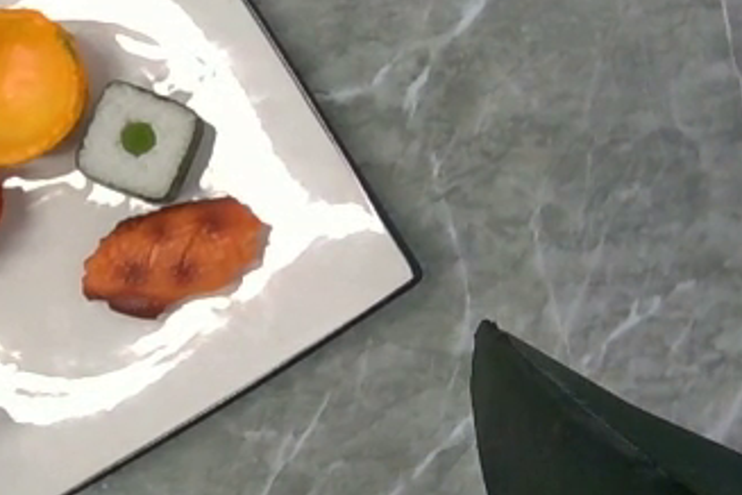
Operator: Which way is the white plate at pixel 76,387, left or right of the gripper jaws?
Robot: Left
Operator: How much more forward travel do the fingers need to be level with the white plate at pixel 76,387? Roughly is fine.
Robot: Roughly 11 cm
